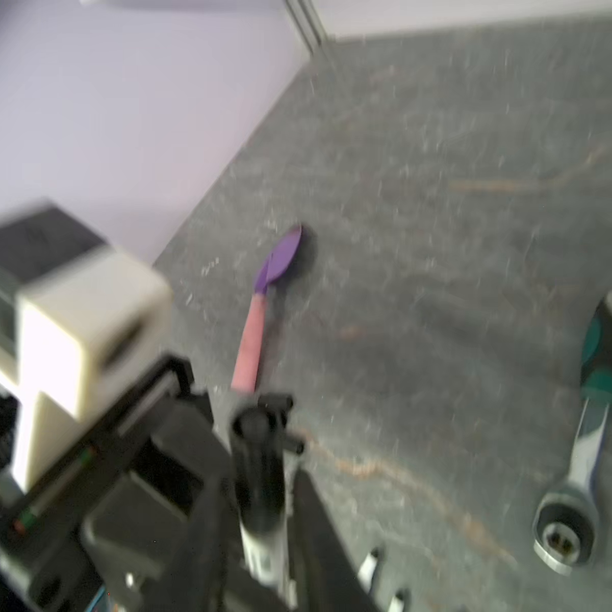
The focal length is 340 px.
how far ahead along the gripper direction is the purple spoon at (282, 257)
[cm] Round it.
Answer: 31 cm
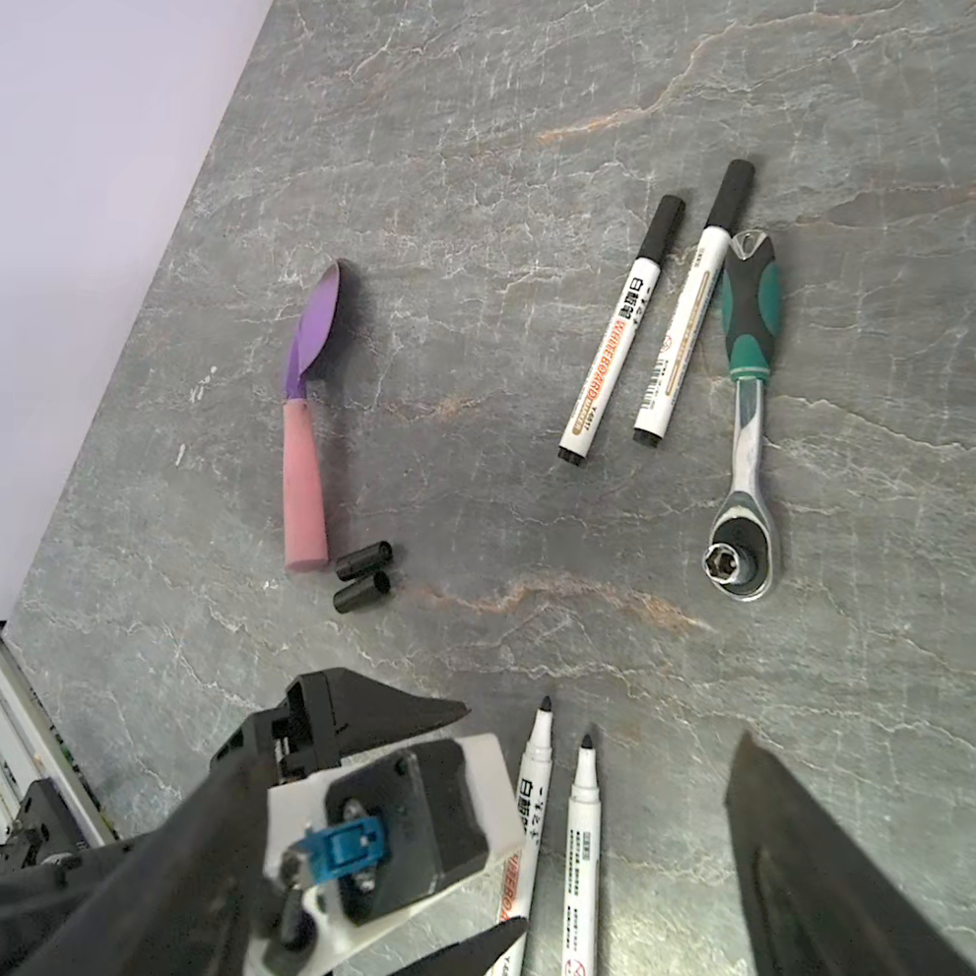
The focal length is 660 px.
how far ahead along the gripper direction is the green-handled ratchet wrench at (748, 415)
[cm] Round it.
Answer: 19 cm
